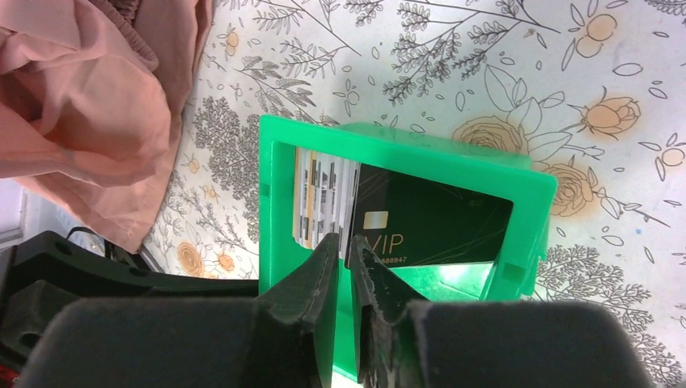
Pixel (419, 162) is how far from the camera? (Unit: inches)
Somewhere near 5.0 inches.
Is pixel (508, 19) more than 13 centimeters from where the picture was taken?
Yep
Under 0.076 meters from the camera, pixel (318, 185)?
Nope
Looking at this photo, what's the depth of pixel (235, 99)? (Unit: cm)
Somewhere near 26.3 centimeters.
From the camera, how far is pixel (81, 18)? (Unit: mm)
That's 207 millimeters.
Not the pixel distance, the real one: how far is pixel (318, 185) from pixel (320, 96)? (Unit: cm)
I'd say 8.7 centimeters.
